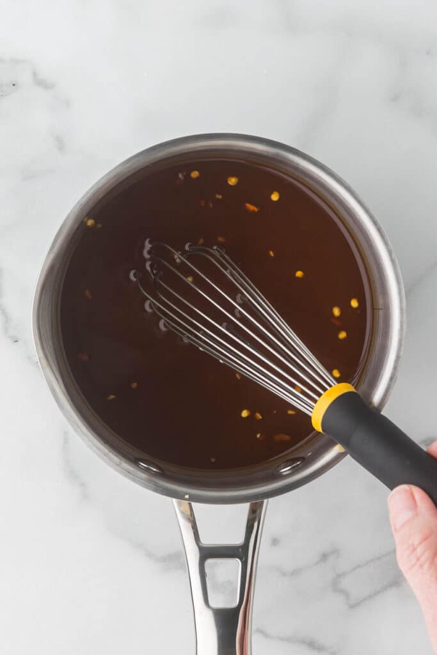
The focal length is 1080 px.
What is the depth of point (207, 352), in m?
0.53
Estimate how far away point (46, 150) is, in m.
0.58
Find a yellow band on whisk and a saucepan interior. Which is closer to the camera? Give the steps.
Yellow band on whisk: pixel (327, 402), depth ≈ 48.1 cm
Saucepan interior: pixel (366, 378), depth ≈ 53.5 cm
Compare the depths: 48.1 < 53.5
Closer: yellow band on whisk
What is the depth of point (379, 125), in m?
0.58
